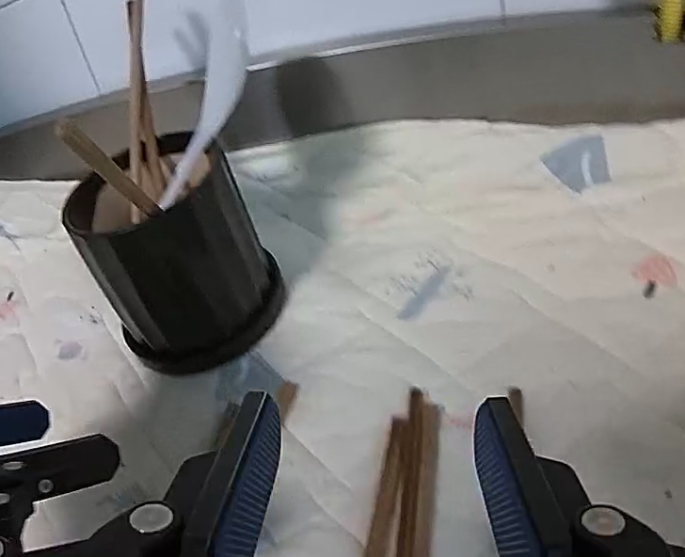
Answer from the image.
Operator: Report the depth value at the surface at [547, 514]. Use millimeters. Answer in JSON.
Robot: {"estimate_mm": 86}
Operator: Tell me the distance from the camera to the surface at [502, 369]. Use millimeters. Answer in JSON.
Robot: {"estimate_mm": 294}
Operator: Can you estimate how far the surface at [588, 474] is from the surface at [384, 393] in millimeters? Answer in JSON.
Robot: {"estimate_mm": 115}
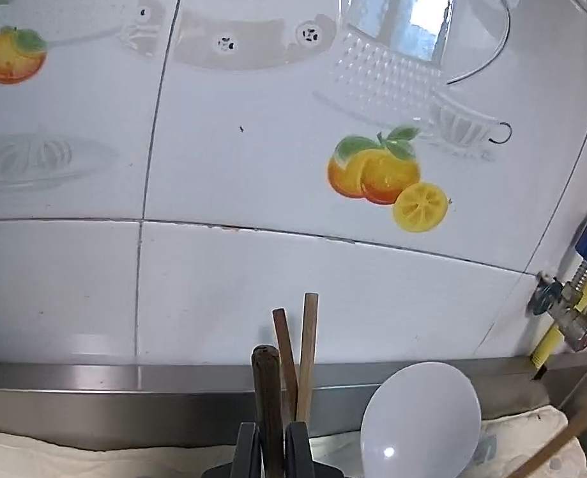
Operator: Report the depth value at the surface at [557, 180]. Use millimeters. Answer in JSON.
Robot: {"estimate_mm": 290}
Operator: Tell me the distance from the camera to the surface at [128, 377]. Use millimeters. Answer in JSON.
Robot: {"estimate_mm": 240}
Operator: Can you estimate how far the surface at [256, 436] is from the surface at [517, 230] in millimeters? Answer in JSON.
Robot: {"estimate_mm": 293}
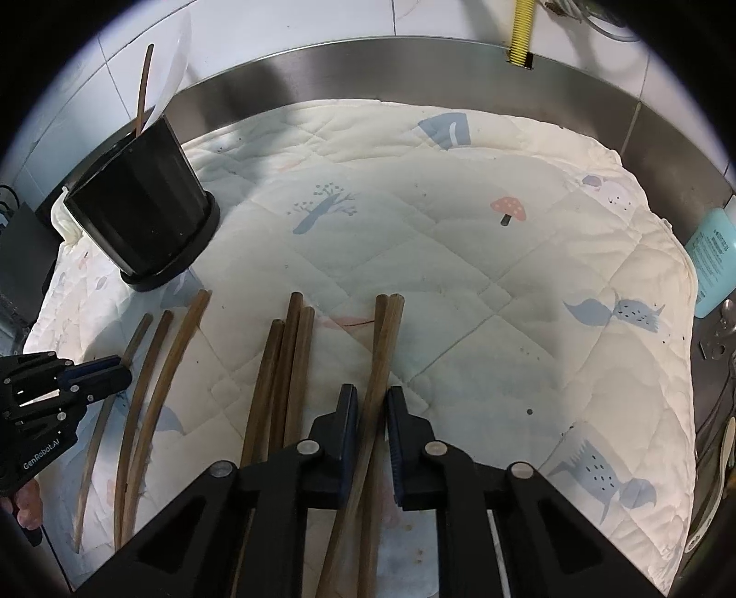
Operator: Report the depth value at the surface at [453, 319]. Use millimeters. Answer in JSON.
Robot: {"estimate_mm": 144}
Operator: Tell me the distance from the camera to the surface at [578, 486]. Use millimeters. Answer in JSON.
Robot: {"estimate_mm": 90}
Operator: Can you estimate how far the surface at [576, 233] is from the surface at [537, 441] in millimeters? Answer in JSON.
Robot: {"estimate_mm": 151}
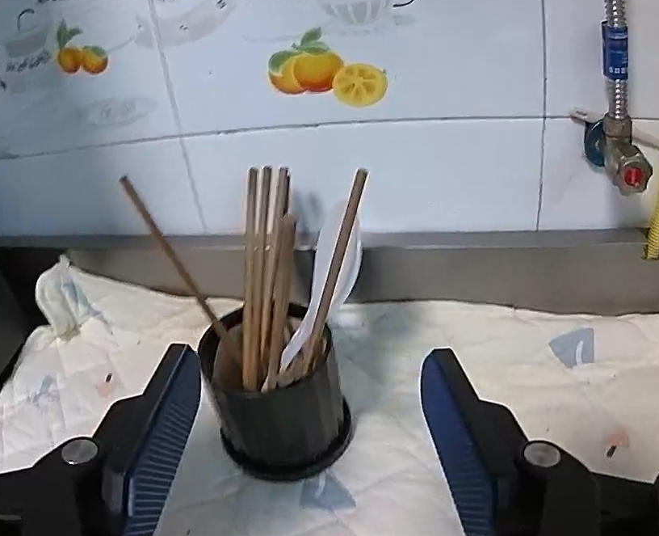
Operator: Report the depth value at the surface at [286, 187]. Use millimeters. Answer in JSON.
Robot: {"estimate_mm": 409}
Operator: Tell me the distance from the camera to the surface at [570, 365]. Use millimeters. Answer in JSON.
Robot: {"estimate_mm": 421}
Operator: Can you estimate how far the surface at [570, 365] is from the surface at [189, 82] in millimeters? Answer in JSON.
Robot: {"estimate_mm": 439}
